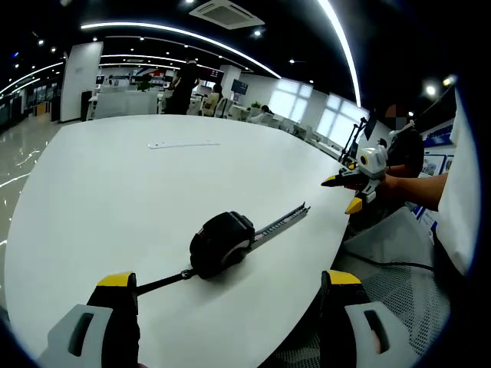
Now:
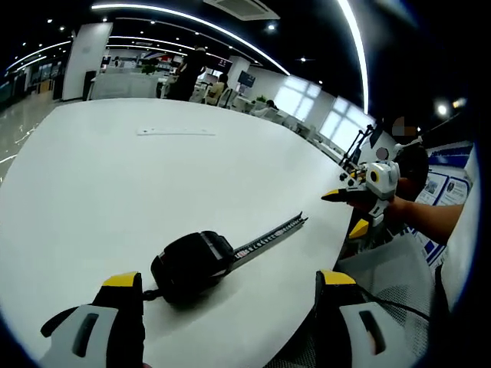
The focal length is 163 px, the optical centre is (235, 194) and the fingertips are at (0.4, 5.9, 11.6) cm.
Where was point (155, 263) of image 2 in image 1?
[194, 241]
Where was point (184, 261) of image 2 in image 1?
[219, 233]
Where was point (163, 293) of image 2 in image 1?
[197, 271]
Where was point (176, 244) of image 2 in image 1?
[211, 222]
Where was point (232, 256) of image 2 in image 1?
[253, 231]
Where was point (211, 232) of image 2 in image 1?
[235, 212]
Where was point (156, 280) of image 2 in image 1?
[191, 261]
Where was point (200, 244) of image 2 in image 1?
[230, 219]
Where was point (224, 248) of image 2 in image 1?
[247, 223]
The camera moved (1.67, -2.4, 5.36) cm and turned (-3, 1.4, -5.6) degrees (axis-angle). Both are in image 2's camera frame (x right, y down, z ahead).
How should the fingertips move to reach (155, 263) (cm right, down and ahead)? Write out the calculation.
Same point in image 1: (194, 241)
Lens distortion: too large to triangulate
Depth by eye ≈ 13.4 cm
Right of the camera ≈ -7.8 cm
Down from the camera ≈ 6.7 cm
Offset = (right, down, depth) - fingertips = (-7.8, 6.7, 13.4) - (0.4, 5.9, 11.6) = (-8.2, 0.8, 1.8) cm
Would closing now pinch that exact spot? no
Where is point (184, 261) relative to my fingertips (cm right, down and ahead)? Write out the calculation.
Same point in image 1: (219, 233)
Lens distortion: too large to triangulate
Depth by eye ≈ 12.3 cm
Right of the camera ≈ -4.3 cm
Down from the camera ≈ 5.6 cm
Offset = (right, down, depth) - fingertips = (-4.3, 5.6, 12.3) - (0.4, 5.9, 11.6) = (-4.7, -0.3, 0.7) cm
Would closing now pinch that exact spot? maybe
